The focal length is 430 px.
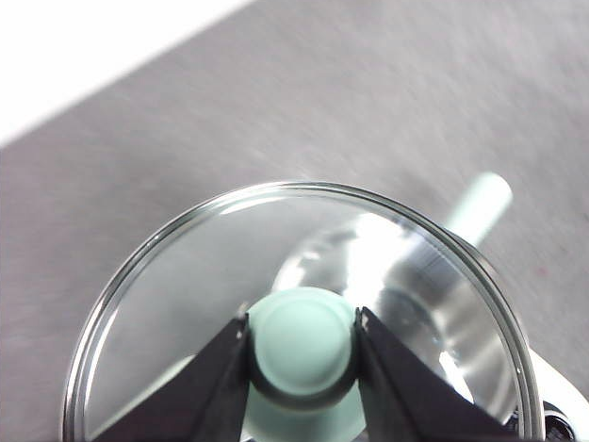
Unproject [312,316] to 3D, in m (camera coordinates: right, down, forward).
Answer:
(0.005, 0.025, 0.112)

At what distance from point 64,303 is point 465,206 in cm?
37.8

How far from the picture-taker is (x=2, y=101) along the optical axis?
0.49 meters

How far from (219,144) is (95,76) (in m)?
0.19

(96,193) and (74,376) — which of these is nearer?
(74,376)

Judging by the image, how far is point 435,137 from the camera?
513mm

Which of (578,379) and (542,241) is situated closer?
(578,379)

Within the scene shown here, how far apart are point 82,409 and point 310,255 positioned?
10.1cm

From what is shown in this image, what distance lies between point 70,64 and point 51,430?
39.6 centimetres

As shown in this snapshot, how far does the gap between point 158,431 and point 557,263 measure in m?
0.47

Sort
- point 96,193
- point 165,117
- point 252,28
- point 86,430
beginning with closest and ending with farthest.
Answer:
point 86,430
point 96,193
point 165,117
point 252,28

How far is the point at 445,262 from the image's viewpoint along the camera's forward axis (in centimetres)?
17.0

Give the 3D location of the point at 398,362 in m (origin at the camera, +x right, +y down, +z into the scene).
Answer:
(0.022, 0.030, 0.089)

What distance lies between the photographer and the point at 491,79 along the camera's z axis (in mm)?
556

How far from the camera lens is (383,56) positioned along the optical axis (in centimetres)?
57.7

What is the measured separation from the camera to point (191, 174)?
0.49 metres

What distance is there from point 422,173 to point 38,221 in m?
0.43

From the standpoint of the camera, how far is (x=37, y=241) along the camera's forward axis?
45.6cm

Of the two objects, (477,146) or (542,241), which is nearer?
(542,241)

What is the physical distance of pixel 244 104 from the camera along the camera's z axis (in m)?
0.54

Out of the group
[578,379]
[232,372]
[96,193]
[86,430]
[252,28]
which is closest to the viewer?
[232,372]

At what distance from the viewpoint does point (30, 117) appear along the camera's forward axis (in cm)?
52.3

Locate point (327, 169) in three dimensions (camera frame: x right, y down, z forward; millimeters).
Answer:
(38, -60, 494)
